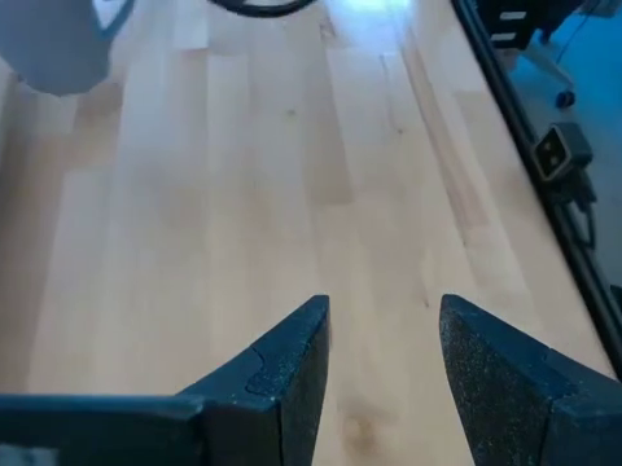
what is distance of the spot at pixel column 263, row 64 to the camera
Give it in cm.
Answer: 51.3 cm
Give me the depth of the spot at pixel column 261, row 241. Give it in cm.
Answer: 39.7 cm
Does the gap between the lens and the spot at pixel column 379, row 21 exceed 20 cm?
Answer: yes
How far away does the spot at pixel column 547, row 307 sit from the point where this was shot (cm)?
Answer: 36.2 cm
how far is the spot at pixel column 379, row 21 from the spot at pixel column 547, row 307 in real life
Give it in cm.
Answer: 41.8 cm
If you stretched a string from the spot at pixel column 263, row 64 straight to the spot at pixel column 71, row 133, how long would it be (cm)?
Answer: 22.5 cm
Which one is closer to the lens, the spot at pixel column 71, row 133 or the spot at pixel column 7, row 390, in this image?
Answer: the spot at pixel column 7, row 390
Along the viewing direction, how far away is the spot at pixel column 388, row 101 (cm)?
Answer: 48.4 cm
